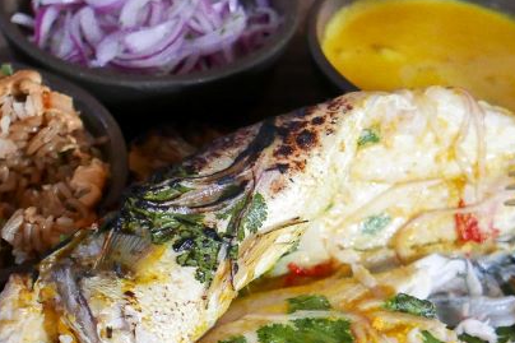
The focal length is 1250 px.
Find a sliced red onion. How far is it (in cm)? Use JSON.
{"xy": [151, 13], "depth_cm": 55.2}
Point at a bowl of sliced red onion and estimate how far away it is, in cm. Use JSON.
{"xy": [148, 13], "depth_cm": 55.2}
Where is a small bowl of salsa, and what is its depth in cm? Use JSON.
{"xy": [450, 37], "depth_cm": 58.6}
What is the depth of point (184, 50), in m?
0.547
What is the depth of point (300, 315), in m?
0.436
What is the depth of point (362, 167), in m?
0.473
